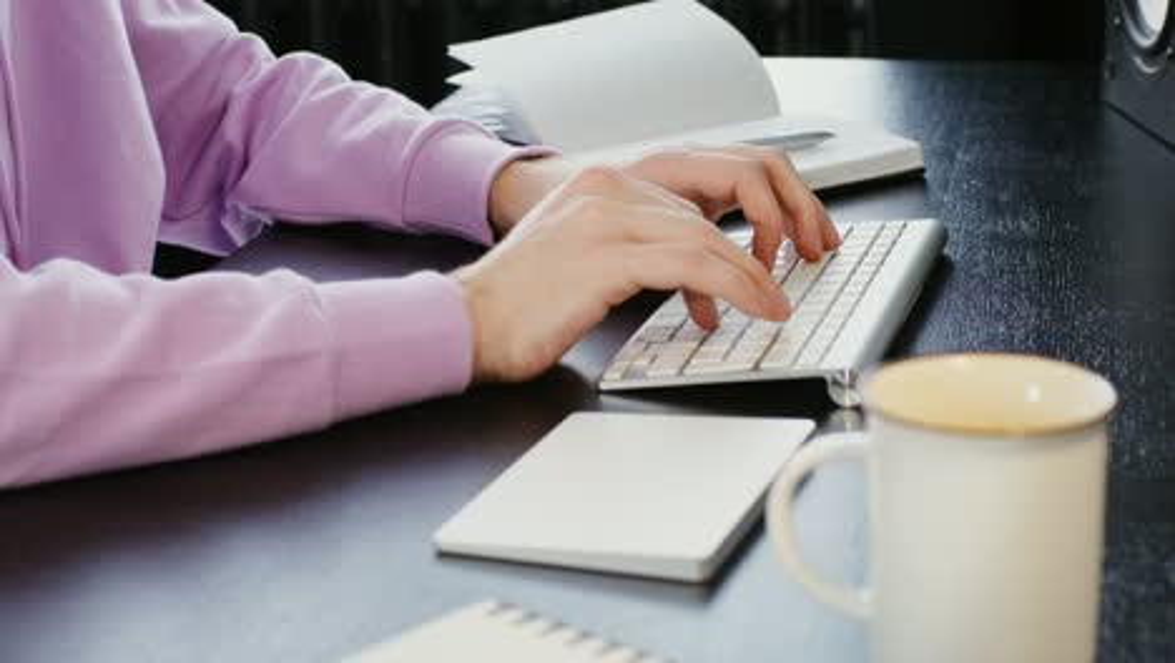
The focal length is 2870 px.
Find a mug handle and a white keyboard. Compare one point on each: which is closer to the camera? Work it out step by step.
Mug handle: pixel (787, 523), depth: about 113.0 cm
White keyboard: pixel (814, 327), depth: about 151.3 cm
Compare the depths: 113.0 < 151.3
Closer: mug handle
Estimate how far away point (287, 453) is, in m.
1.422
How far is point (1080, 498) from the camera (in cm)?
108.4
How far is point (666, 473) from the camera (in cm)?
133.6
